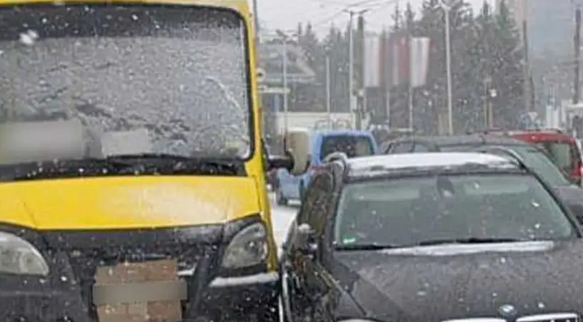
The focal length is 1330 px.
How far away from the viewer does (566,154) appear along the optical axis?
22.0 m

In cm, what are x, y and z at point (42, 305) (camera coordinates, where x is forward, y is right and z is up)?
(790, -148, -86)

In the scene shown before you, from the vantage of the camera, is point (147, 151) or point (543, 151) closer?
point (147, 151)

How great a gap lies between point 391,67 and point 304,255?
51265 mm

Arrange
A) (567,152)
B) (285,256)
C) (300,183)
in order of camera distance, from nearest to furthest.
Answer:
(285,256), (567,152), (300,183)

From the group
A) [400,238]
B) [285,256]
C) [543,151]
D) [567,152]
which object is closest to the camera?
[400,238]

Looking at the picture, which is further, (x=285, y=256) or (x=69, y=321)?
(x=285, y=256)

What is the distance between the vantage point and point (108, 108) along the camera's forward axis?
346 inches

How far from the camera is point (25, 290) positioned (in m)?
7.93

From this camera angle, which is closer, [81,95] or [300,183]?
[81,95]

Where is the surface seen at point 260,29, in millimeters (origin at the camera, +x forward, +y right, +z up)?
(58597, -1361, 5808)

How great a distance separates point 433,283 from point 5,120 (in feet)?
10.8

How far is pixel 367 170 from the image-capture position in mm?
8585

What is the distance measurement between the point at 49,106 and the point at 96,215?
1.09 m

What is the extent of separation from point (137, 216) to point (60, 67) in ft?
4.44

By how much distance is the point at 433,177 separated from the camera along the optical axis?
8.41 metres

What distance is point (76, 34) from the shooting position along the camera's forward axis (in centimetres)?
886

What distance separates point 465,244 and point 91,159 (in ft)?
8.24

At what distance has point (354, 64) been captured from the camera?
239 ft

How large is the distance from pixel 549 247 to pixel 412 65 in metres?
53.5

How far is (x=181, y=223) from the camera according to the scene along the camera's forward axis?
8.09 meters

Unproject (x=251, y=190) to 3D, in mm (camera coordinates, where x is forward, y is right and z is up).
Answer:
(8609, -256, -188)

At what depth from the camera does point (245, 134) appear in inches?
354
